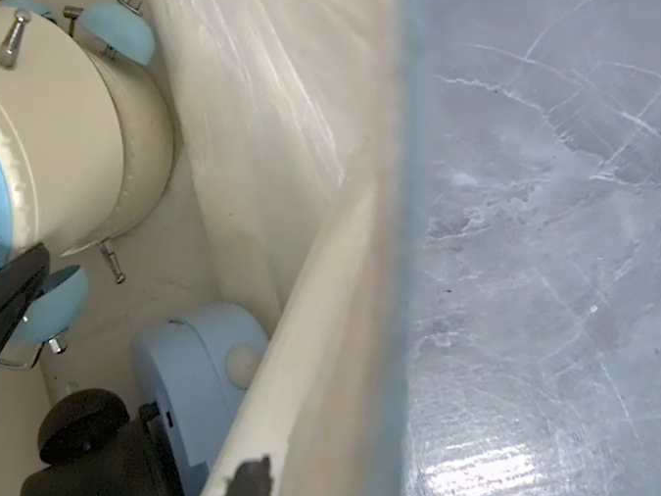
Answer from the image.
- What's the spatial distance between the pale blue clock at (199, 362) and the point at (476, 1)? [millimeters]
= 190
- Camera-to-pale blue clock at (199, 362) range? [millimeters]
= 238
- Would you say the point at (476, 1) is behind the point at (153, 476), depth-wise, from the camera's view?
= yes
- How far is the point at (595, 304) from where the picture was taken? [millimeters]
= 313
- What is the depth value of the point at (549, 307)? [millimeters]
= 314
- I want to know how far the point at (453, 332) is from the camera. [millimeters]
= 317
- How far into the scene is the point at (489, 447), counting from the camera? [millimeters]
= 324
